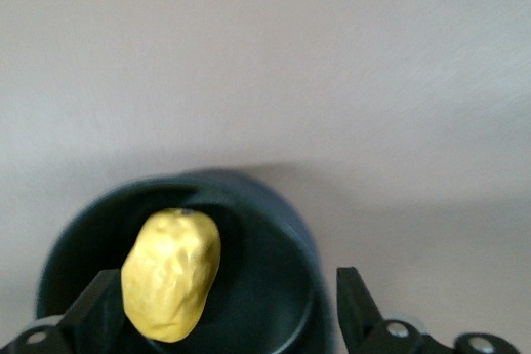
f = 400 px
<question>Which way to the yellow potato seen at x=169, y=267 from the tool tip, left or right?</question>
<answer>Left.</answer>
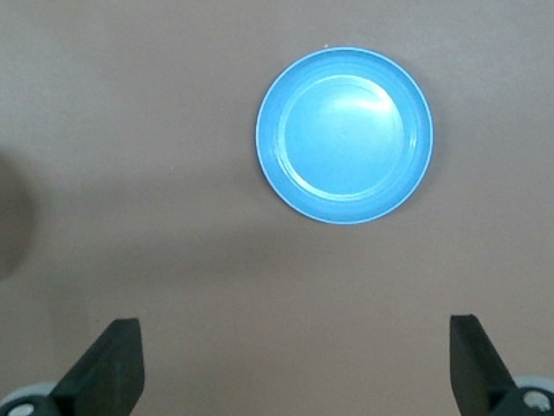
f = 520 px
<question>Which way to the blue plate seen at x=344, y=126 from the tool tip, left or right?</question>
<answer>Right.</answer>
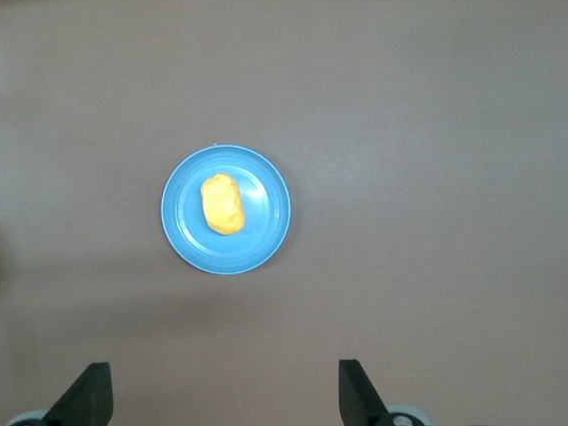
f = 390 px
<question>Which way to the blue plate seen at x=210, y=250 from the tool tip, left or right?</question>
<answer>Left.</answer>
